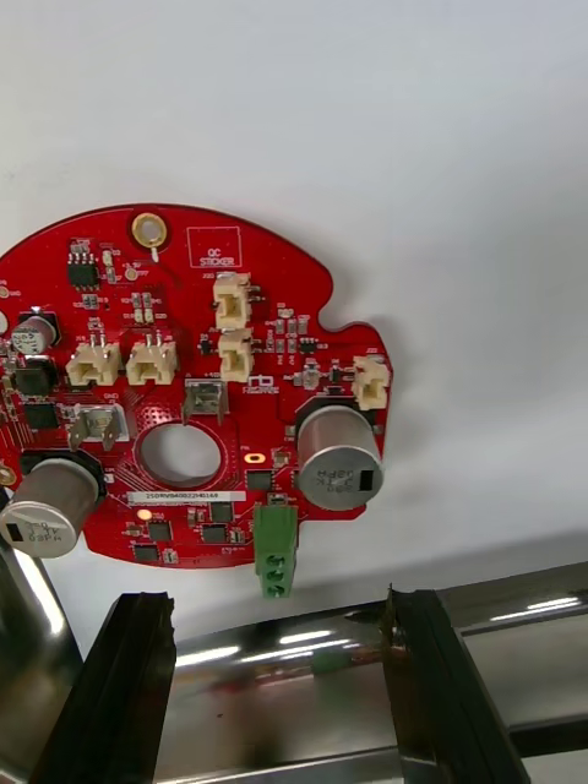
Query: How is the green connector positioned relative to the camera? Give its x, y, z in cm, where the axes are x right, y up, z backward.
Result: [-0.2, -3.5, -10.8]
